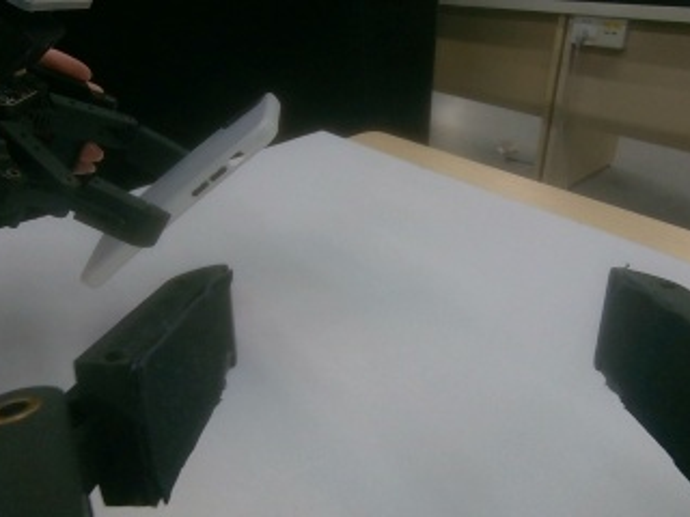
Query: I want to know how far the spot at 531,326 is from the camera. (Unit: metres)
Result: 0.317m
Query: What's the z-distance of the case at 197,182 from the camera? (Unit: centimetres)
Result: 24.9cm
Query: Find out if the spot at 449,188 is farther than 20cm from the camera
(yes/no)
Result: yes
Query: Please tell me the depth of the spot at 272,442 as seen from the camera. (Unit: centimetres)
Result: 25.7cm
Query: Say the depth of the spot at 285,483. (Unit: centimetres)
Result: 23.6cm
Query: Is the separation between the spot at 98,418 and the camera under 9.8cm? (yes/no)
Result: yes
